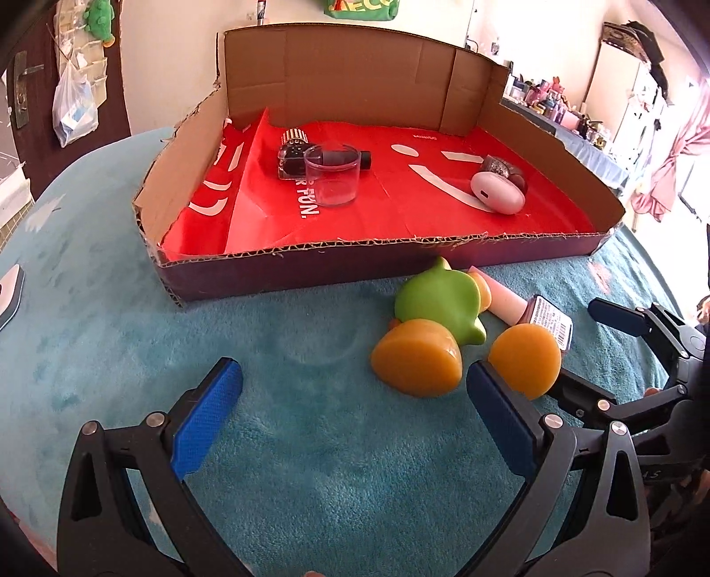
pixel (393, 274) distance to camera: 5.6in
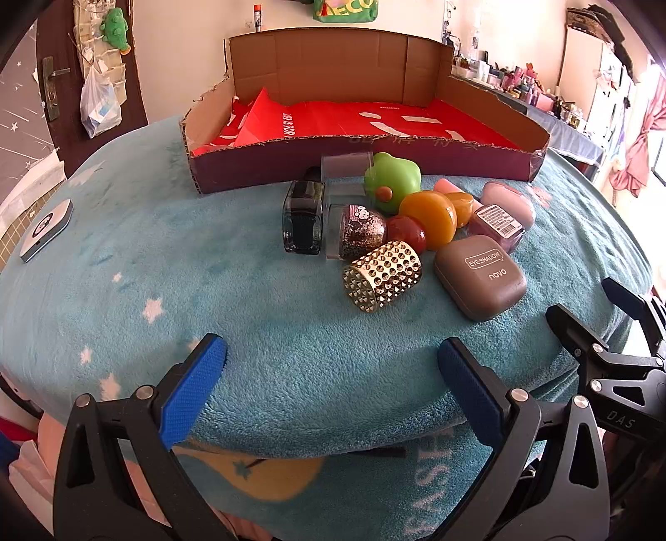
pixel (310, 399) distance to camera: 3.6in
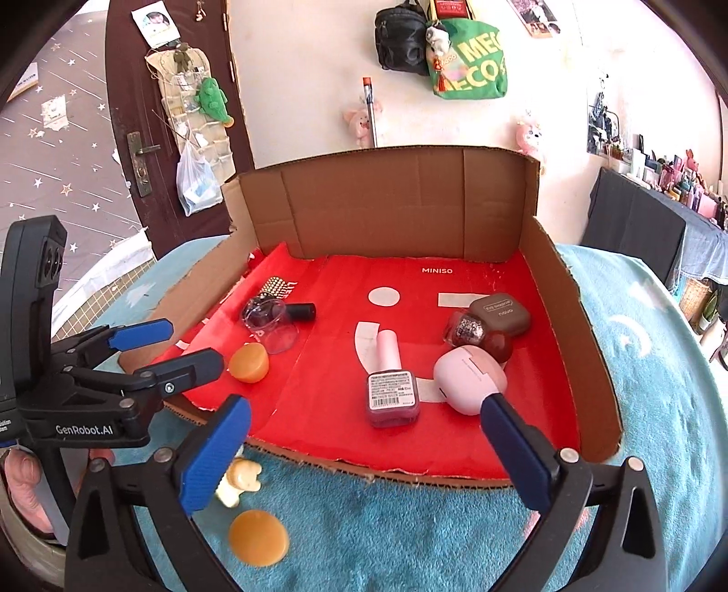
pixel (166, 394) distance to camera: 4.0in
